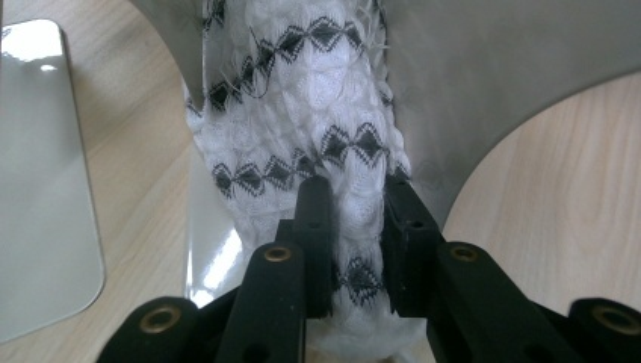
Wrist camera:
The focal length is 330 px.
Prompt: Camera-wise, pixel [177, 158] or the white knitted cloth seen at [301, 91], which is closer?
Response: white knitted cloth seen at [301, 91]

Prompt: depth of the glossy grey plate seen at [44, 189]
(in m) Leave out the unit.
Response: 0.12

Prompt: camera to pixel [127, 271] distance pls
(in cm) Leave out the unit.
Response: 11

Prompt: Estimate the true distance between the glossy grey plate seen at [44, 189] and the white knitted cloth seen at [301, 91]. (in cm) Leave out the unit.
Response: 10

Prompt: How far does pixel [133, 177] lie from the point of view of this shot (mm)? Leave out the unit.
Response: 127

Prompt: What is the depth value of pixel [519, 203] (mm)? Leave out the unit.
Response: 136

